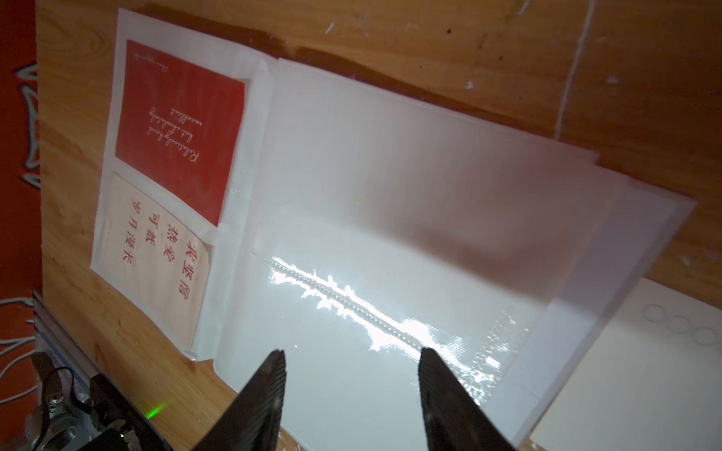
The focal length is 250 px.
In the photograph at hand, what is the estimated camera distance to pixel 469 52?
124 millimetres

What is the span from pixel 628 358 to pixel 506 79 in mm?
129

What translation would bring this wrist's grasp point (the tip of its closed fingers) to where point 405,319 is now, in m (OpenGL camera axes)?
(0.030, -0.004, -0.054)

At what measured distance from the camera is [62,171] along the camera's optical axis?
325mm

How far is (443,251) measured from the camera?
0.136m

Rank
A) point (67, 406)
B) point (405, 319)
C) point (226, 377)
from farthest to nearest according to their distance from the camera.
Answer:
point (67, 406), point (226, 377), point (405, 319)

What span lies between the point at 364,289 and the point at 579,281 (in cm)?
10.6

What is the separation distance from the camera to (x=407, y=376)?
0.153 metres

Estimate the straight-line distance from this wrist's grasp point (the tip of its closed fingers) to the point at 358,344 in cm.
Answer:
7.2

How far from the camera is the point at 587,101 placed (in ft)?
0.355

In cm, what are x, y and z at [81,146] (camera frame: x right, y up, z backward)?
(-32.3, 8.2, -29.9)

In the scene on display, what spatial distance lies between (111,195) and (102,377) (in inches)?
10.30

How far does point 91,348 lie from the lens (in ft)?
1.144

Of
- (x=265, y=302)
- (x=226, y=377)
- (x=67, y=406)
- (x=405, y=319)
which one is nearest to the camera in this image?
(x=405, y=319)

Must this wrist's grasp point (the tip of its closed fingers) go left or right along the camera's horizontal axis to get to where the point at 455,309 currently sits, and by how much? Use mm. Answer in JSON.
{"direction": "right", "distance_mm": 55}

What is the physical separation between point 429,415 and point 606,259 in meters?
0.099

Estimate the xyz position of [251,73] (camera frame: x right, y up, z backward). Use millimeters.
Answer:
(-64, 87, -160)

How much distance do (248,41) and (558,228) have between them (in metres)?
0.217

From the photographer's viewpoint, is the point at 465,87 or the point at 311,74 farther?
the point at 311,74

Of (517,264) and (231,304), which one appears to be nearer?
(517,264)

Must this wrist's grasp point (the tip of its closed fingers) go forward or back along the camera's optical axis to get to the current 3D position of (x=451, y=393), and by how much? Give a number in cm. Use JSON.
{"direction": "back", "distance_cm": 2.4}

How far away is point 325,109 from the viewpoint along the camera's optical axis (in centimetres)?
15.1

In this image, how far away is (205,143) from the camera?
0.597ft

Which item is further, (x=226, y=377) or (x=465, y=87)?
(x=226, y=377)

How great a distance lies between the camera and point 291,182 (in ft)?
0.551

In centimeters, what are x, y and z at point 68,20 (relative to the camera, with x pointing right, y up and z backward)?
(-31.6, 20.6, -27.9)

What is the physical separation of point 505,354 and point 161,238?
0.266 metres
